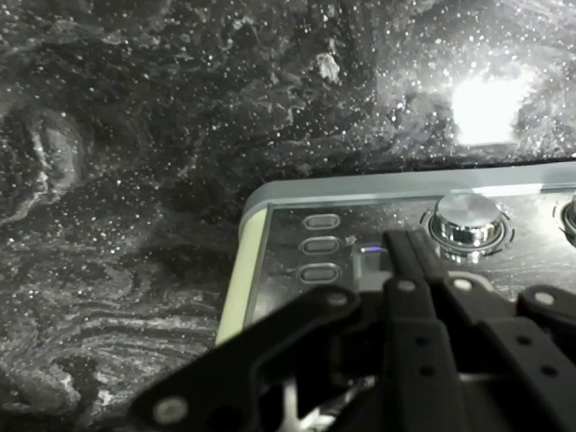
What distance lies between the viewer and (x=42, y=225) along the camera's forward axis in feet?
0.971

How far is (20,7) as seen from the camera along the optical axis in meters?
0.226

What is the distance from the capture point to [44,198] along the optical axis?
0.285 m

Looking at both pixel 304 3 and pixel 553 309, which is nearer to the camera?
pixel 553 309

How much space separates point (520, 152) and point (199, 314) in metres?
0.216

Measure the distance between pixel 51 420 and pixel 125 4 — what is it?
1.135 ft

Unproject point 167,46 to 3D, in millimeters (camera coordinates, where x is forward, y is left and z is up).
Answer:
(228, 55, 77)

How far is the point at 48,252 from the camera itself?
308mm

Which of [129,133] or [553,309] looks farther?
[129,133]

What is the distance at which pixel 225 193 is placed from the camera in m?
0.270

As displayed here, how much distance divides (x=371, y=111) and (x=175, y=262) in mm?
148

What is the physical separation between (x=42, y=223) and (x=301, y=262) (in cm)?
17.5

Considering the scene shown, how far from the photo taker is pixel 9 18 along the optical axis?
0.230 metres

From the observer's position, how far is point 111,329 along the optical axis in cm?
34.4

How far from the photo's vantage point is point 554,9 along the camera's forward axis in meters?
0.206

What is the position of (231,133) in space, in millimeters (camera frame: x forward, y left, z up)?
(249, 28, 41)

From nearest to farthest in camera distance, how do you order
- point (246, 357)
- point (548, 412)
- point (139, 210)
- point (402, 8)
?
point (548, 412)
point (246, 357)
point (402, 8)
point (139, 210)

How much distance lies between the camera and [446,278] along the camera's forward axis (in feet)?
0.430

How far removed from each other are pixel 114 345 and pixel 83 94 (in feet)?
0.608

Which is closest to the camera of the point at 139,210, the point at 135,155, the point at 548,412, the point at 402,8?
the point at 548,412

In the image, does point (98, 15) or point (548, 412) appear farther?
point (98, 15)

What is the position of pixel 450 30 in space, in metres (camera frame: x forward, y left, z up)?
(0.213, -0.071, 0.081)

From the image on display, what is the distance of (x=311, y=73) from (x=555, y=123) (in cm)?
12.2
